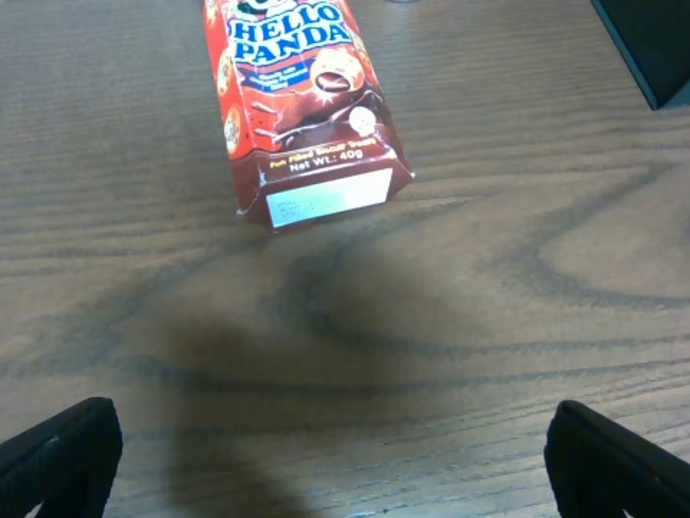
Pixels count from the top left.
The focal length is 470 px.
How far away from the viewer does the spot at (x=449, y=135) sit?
The spot at (x=449, y=135) sits about 24.9 centimetres away.
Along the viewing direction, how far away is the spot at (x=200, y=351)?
20.0 centimetres from the camera.
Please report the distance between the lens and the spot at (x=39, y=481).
About 7.1 centimetres.
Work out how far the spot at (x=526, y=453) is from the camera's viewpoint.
It's roughly 19.4 centimetres from the lens.
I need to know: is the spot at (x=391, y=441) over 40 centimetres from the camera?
no
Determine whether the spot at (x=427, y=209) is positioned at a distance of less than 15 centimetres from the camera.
no
